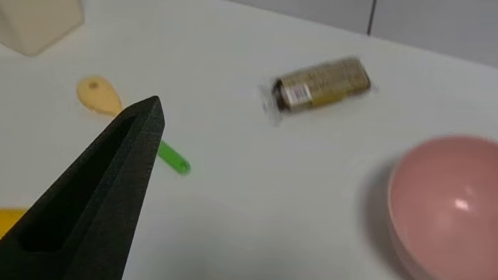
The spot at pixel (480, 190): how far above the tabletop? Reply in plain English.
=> Measured up from the tabletop, the spot at pixel (480, 190) is at 0.026 meters.
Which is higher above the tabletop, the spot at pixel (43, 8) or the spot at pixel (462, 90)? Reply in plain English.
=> Of the spot at pixel (43, 8) and the spot at pixel (462, 90), the spot at pixel (43, 8) is higher.
